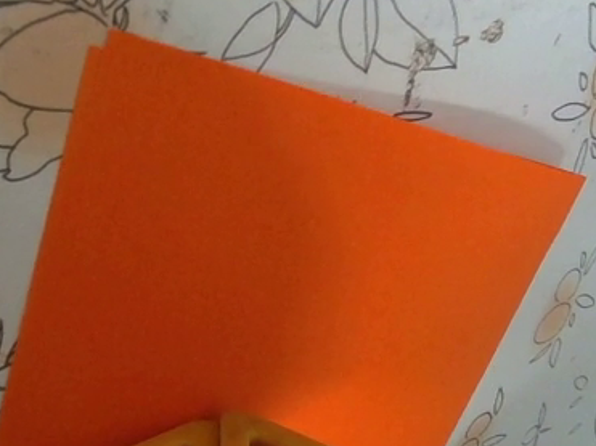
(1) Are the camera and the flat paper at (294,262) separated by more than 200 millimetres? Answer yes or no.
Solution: no
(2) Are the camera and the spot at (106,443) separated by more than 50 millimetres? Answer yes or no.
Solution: yes
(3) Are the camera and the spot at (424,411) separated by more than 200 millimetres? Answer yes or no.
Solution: no
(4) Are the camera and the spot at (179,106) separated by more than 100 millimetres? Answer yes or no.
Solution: no
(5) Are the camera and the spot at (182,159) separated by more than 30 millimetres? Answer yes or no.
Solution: yes
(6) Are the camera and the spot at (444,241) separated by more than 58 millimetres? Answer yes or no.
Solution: yes
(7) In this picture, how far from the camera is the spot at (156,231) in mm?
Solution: 71 millimetres
